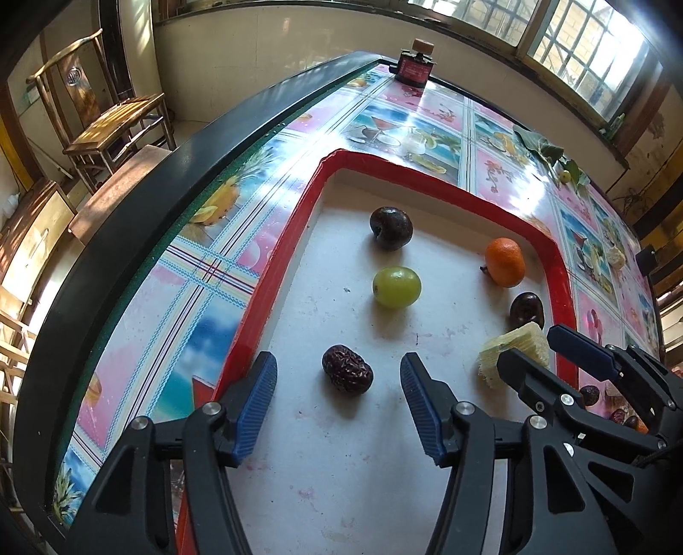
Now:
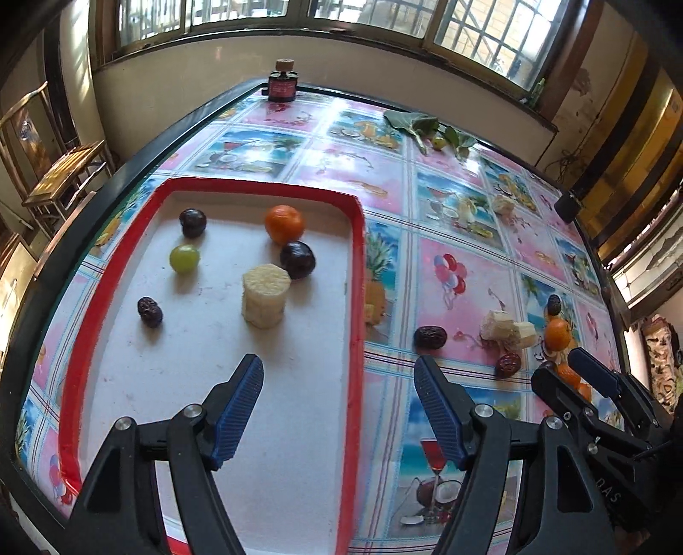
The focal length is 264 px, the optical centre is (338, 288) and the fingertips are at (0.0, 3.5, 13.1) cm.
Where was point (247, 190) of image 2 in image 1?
[439, 195]
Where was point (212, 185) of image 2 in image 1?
[396, 174]
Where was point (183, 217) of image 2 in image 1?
[383, 218]
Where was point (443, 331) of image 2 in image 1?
[597, 391]
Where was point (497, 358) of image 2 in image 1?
[610, 412]
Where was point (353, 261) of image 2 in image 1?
[554, 316]
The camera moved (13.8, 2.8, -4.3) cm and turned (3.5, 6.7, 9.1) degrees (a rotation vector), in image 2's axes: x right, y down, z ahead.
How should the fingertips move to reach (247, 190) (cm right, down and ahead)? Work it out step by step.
Match in image 1: (439, 195)
Lens distortion: too large to triangulate
Depth by eye ≈ 22.5 cm
Right of the camera ≈ -8.5 cm
Down from the camera ≈ -9.2 cm
From the fingertips = (right, down, depth) - fingertips = (-8.5, -9.2, 22.5) - (0.0, 3.5, 13.1) = (-8.5, -12.7, 9.4) cm
Between the fingers? no
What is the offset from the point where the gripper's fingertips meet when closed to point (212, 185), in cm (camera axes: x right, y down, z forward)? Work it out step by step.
Match in image 1: (396, 174)
Lens distortion: too large to triangulate
Depth by eye ≈ 22.0 cm
Right of the camera ≈ -12.2 cm
Down from the camera ≈ -10.0 cm
From the fingertips = (right, down, depth) - fingertips = (-12.2, -10.0, 22.0) - (0.0, 3.5, 13.1) = (-12.2, -13.5, 8.9) cm
Between the fingers? no
